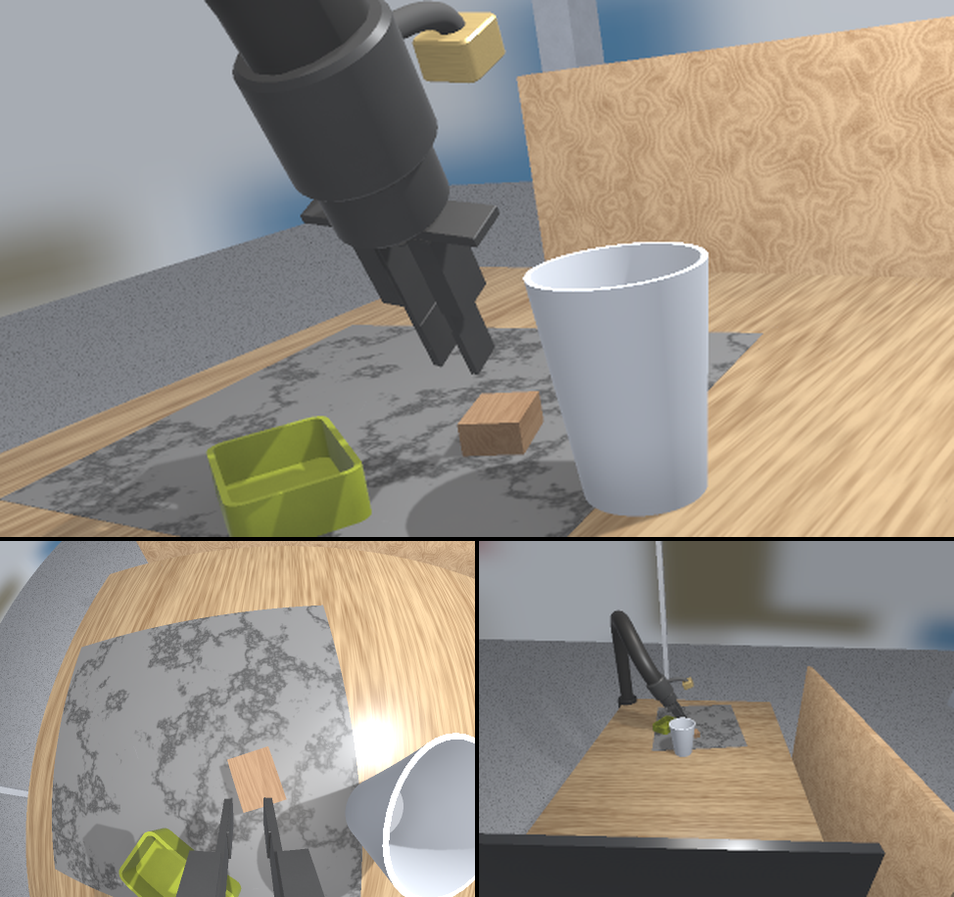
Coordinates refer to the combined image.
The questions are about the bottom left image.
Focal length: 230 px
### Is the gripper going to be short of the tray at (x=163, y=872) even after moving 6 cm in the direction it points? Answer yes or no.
no

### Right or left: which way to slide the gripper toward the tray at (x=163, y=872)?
left

